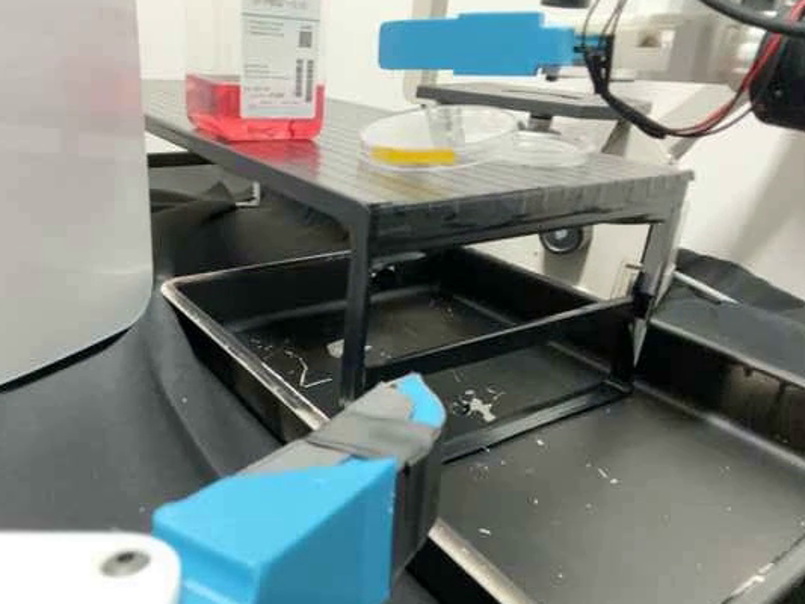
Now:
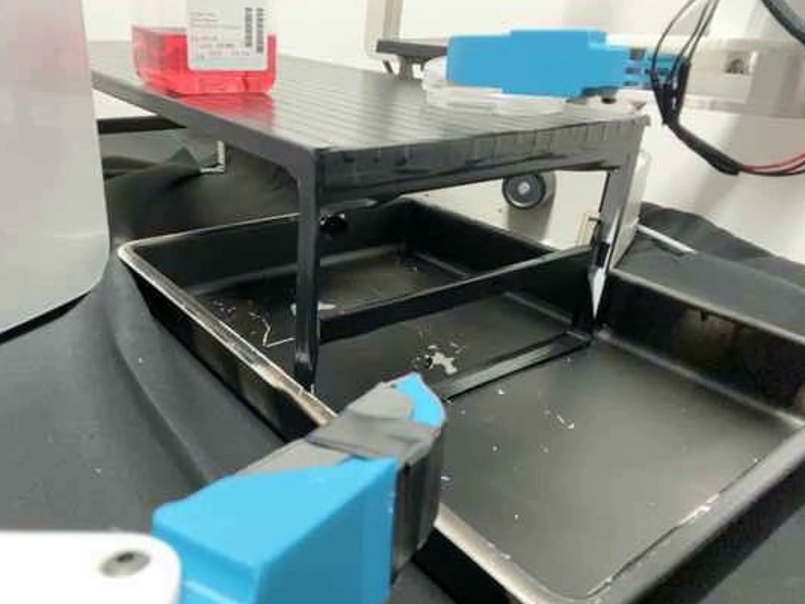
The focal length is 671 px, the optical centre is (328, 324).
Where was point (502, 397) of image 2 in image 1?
[541, 448]
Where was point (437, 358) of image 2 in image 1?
[474, 404]
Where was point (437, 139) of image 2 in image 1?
[485, 193]
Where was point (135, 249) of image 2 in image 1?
[177, 286]
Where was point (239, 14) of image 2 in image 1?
[290, 65]
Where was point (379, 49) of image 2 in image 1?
[418, 94]
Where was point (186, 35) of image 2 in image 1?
[240, 85]
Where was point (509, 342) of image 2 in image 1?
[547, 389]
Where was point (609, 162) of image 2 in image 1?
[654, 215]
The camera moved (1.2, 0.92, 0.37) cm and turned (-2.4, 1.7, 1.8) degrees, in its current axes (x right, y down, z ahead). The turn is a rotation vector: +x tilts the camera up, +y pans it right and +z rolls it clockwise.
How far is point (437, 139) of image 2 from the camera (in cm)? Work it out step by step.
Match in image 1: (485, 193)
Lens distortion: small
Corrected for the turn = (485, 193) rotated by (2.4, -1.7, -1.8) degrees = (461, 160)
Parallax in x = 461 - 437 = 24 px
Pixels from centre = 461 - 328 = 133 px
Depth = (focal length * move right - pixels from centre * move ahead) / parallax = (671 * 1.2 - 133 * 0.37) / 24 = (805.2 - 49.21) / 24 = 755.99 / 24 = 31.5 cm
